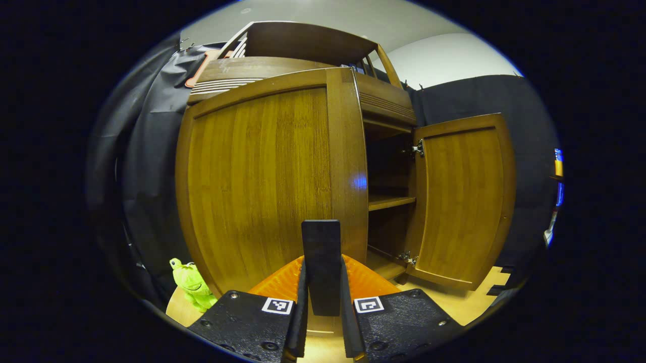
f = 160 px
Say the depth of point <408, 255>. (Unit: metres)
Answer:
0.404 m
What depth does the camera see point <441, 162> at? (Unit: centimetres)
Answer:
31.2 cm
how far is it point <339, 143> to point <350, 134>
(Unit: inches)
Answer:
0.6 in
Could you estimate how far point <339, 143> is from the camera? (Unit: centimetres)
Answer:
14.3 cm
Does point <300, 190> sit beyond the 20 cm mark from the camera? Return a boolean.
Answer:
False
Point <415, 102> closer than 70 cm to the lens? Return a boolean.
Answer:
False
